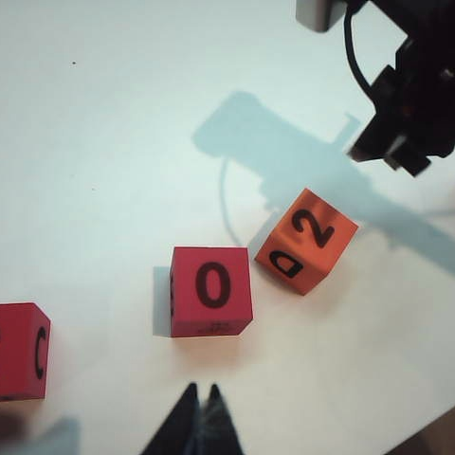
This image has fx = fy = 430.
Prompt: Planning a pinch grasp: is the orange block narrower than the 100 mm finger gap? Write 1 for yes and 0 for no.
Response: 1

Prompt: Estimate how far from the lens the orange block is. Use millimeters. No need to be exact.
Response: 303

